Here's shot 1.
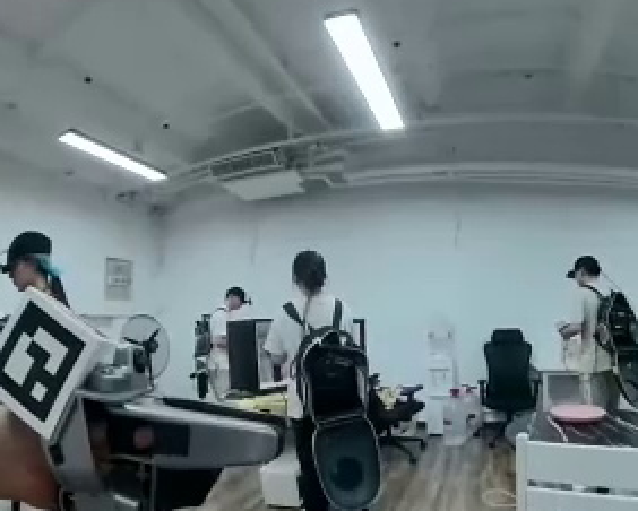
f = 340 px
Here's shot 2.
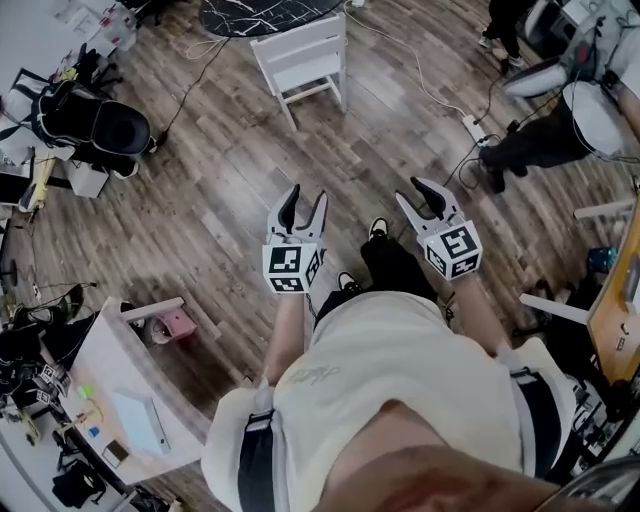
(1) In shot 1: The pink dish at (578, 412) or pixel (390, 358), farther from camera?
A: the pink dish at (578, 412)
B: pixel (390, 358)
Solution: B
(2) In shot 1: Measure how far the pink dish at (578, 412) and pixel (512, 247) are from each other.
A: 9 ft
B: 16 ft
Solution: A
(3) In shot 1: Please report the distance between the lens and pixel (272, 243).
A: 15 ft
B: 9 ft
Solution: A
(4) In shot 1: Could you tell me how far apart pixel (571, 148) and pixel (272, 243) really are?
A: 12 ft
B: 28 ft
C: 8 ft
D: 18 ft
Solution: A
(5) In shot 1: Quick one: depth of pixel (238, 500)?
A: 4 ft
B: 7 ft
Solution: B
